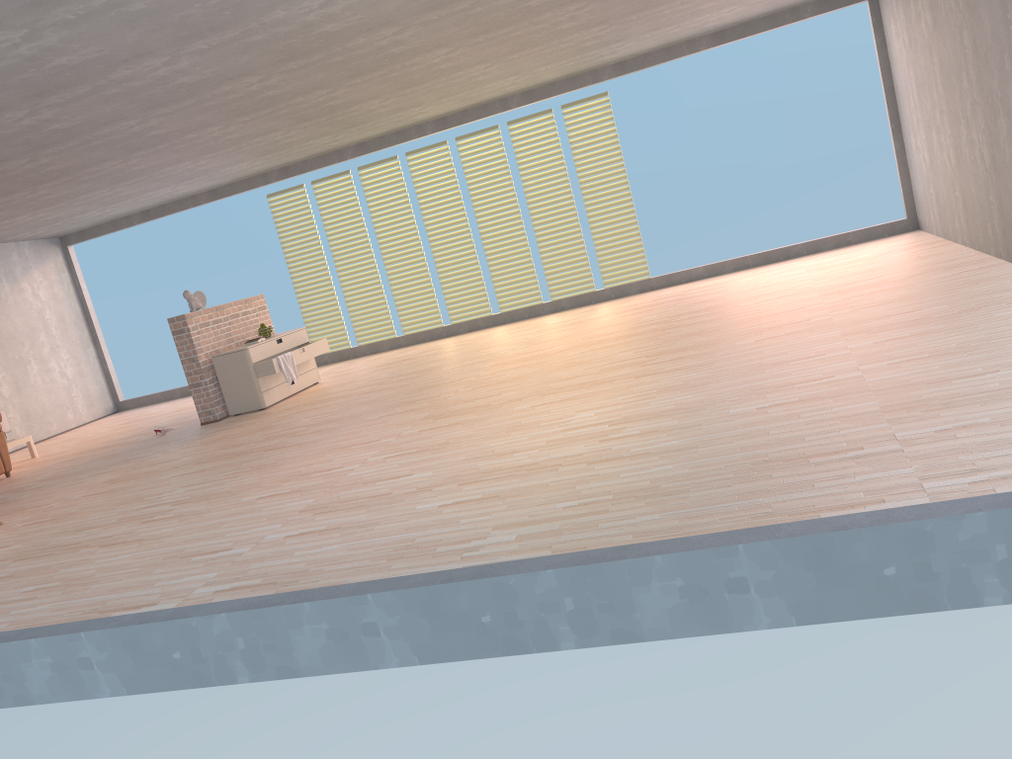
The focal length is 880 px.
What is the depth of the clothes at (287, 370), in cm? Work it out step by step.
Edges: (283, 354), (294, 384)
True size ≈ 31.3 cm
Apparent size = √((294 - 283)² + (384 - 354)²) = 32 px
Depth = focal length · true size / apparent size = 880 · 31.3 / 32 = 860.8 cm
